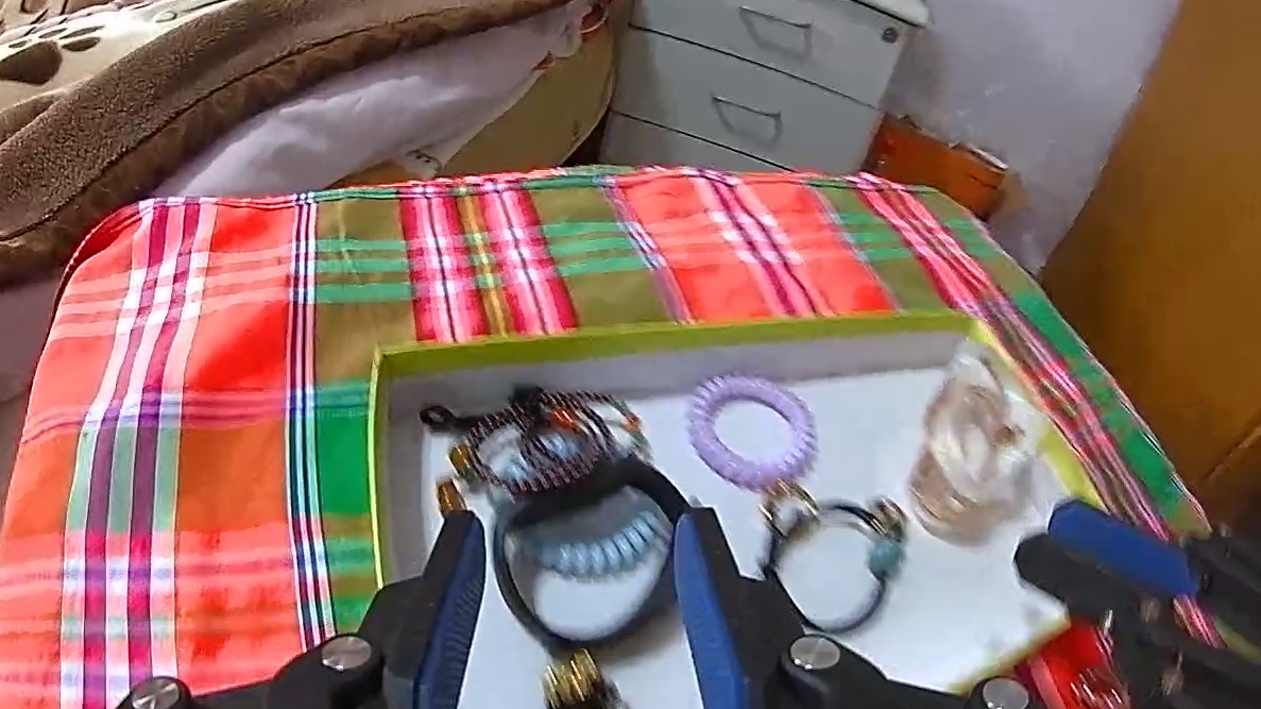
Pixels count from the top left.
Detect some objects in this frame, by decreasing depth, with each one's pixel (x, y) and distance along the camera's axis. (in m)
orange box: [900, 151]; 1.030 m
purple spiral hair tie: [742, 471]; 0.229 m
dark beaded bracelet: [563, 437]; 0.214 m
black hair tie: [883, 523]; 0.211 m
blue spiral hair tie: [607, 538]; 0.200 m
black hair tie: [614, 475]; 0.196 m

